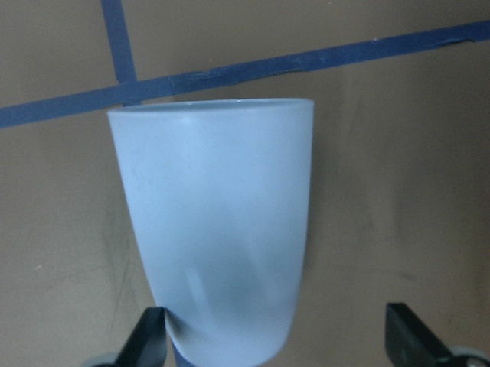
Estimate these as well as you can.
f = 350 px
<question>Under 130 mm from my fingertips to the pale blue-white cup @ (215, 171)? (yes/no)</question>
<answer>yes</answer>
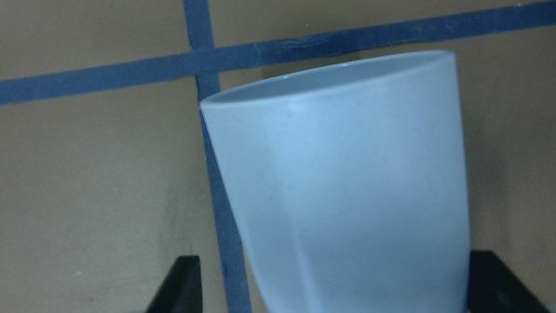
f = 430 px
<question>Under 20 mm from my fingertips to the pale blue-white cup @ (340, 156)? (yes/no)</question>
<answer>no</answer>
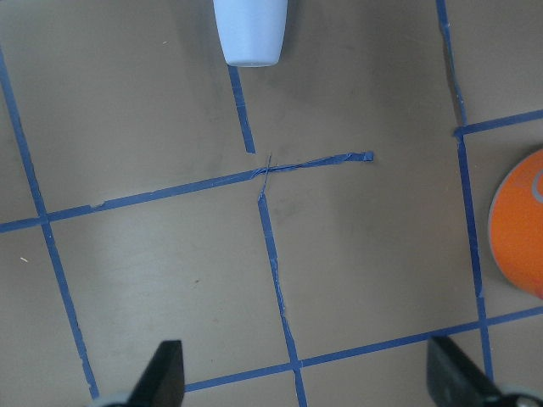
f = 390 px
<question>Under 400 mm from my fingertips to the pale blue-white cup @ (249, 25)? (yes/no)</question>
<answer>yes</answer>
